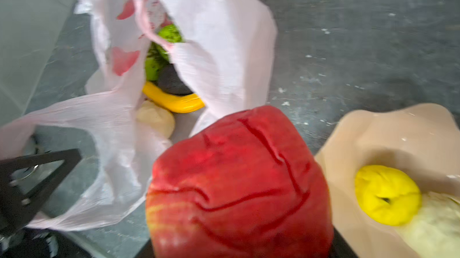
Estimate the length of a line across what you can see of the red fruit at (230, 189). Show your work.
Real span ~ 6.1 cm
Edges: (148, 189), (328, 189)
Apparent span = 328 - 148 = 180 px
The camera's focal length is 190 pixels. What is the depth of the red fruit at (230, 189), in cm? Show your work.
Distance = focal length * real span / apparent span = 190 * 6.1 / 180 = 6.4 cm
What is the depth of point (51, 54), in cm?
48.4
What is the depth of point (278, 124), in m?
0.08
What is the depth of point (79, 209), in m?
0.23
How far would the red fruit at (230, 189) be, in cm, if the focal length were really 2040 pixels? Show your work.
Distance = focal length * real span / apparent span = 2040 * 6.1 / 180 = 69.1 cm
